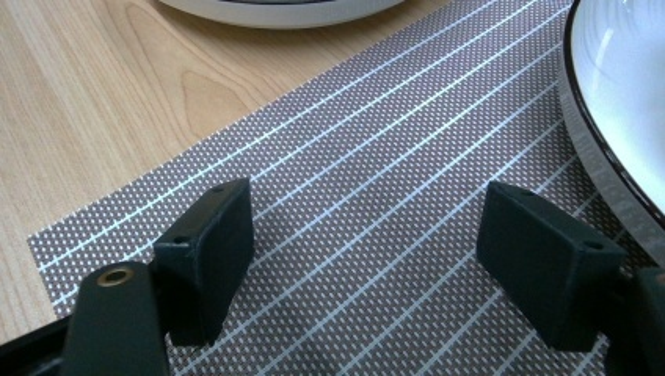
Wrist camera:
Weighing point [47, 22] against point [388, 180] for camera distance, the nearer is point [388, 180].
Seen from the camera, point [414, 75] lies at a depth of 140mm.
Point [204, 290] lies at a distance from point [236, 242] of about 16mm.
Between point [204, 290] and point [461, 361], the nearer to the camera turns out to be point [204, 290].
